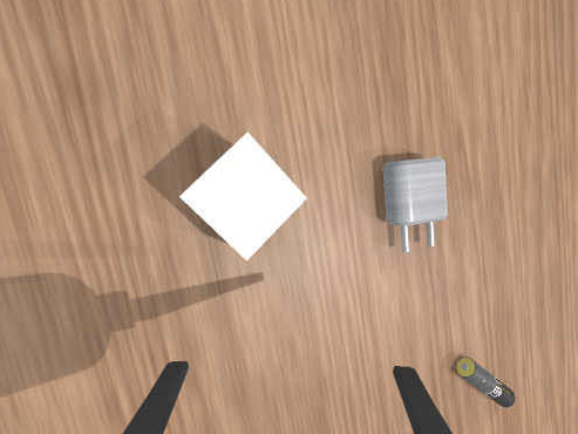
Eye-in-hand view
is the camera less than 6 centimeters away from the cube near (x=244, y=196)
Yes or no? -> no
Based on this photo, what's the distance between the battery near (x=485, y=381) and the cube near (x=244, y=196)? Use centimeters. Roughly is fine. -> I'd say 21 centimeters.
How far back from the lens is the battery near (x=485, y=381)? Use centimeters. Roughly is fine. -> About 22 centimeters.
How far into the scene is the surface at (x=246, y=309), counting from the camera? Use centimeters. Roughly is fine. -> Around 17 centimeters.
